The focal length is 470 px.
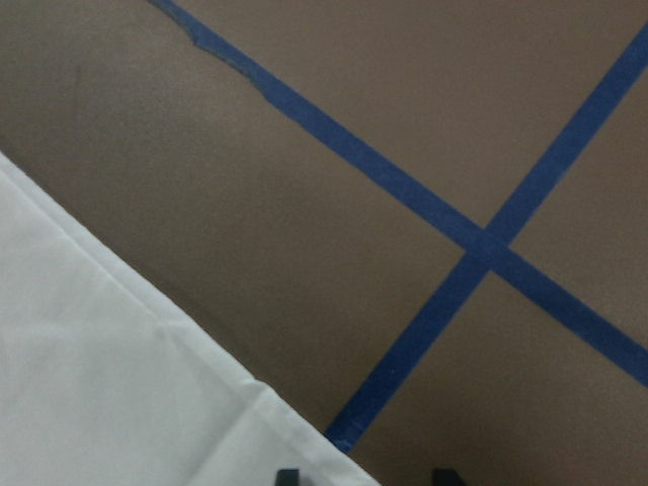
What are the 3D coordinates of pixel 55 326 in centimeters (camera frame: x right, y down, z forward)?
(-10.2, 3.2, 17.6)

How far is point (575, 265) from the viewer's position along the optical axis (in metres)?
0.16

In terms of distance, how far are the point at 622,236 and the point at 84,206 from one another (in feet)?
0.65

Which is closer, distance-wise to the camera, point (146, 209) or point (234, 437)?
point (234, 437)

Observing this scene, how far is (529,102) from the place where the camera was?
17.4cm

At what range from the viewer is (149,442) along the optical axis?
0.16 metres

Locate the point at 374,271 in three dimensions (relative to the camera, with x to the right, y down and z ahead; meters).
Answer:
(0.017, 0.011, 0.168)

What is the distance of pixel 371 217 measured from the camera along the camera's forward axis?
0.563 feet

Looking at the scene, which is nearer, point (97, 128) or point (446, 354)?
point (446, 354)

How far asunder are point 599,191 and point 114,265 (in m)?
0.18

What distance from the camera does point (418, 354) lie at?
160 millimetres

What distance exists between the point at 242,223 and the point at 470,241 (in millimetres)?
84

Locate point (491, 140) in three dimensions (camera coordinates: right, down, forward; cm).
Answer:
(6.1, -3.7, 17.3)

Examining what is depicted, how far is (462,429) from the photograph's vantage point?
154 millimetres

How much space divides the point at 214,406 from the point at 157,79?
132 mm

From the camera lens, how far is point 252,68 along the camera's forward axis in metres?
0.19

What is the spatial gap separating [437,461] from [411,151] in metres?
0.11

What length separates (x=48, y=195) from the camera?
0.19 meters

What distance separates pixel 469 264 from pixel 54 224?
0.522 feet

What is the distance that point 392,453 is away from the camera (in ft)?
0.51

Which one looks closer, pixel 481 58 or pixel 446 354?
pixel 446 354
